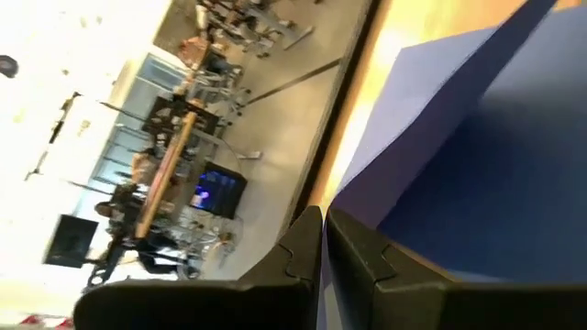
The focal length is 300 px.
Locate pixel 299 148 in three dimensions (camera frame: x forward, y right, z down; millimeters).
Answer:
(2615, 35, -171)

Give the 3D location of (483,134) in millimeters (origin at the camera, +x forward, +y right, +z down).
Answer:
(253, 162, -29)

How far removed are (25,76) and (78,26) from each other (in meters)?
0.935

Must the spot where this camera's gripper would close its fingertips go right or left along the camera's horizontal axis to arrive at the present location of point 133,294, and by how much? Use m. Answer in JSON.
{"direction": "left", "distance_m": 0.029}

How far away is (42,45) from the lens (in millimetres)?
3805

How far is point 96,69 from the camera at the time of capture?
410.0cm

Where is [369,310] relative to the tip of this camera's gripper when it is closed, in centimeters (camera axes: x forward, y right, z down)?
(-4.7, 0.6, 1.1)

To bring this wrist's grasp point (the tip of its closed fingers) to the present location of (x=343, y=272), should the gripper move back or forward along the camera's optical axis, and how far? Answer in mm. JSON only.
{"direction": "back", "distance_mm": 30}

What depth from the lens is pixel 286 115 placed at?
3.142 metres

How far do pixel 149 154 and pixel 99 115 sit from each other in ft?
3.616

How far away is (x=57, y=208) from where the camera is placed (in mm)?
3855

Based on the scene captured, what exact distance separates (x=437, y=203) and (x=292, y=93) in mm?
3111

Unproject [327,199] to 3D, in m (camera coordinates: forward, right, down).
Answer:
(0.409, 0.044, 0.044)

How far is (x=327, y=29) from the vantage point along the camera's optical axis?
3.079 metres

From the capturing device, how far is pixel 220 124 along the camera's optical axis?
4.677 m

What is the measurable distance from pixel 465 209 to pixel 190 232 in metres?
3.563

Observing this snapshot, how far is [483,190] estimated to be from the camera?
0.773 feet

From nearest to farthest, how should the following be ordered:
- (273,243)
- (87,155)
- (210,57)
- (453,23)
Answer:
(453,23) → (273,243) → (87,155) → (210,57)

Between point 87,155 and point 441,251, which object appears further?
point 87,155

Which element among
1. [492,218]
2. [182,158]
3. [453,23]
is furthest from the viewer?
[182,158]

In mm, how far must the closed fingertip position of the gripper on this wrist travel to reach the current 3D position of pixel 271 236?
2386

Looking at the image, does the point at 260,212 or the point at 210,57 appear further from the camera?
the point at 210,57

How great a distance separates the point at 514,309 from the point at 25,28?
17.462 ft

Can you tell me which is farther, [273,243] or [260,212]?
[260,212]

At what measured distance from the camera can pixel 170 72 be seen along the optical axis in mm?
4514

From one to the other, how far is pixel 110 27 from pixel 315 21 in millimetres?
2912

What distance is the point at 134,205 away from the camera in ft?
10.032
